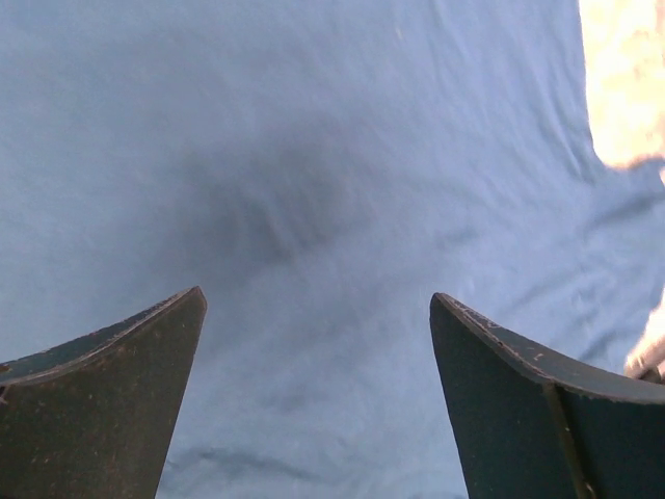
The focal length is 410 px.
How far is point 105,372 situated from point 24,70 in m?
0.157

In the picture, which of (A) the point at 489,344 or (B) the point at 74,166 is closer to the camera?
(A) the point at 489,344

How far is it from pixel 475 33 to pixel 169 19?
7.70 inches

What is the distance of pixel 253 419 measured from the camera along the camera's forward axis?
9.30 inches

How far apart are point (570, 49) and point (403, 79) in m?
0.165

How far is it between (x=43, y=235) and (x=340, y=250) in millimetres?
151

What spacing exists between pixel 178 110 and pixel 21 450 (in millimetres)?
171

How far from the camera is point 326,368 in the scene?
254mm

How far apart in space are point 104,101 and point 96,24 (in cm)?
3.3

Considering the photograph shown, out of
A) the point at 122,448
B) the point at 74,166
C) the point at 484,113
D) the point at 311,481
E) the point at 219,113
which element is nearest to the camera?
the point at 122,448

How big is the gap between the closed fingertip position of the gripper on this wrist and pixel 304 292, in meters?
0.093

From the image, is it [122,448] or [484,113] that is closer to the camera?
[122,448]

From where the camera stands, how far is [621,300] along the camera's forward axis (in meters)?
0.384

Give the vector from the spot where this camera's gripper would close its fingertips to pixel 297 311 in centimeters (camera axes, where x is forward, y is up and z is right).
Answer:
(9.1, -1.7, -1.4)

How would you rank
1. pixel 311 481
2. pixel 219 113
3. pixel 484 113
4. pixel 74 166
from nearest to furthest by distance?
pixel 74 166, pixel 219 113, pixel 311 481, pixel 484 113

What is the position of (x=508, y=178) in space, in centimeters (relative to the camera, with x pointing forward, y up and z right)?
(30.3, 5.5, 13.3)

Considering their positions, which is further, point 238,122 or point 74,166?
point 238,122

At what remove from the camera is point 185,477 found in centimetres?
22.3

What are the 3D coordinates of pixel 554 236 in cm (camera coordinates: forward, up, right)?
(33.4, 1.3, 18.5)

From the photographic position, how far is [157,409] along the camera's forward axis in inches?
4.43

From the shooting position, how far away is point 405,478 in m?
0.296

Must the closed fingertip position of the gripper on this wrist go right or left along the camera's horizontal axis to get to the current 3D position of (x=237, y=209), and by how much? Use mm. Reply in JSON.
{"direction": "left", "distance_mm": 44}

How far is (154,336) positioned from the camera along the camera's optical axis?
0.361 ft

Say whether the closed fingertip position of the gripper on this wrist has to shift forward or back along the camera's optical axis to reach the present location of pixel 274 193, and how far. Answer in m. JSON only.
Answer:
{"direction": "forward", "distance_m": 0.077}

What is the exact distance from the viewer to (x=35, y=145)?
6.95 inches

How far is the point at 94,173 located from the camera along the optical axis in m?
0.187

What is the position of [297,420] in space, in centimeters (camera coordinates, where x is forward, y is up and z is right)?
(25.0, -10.4, -2.1)
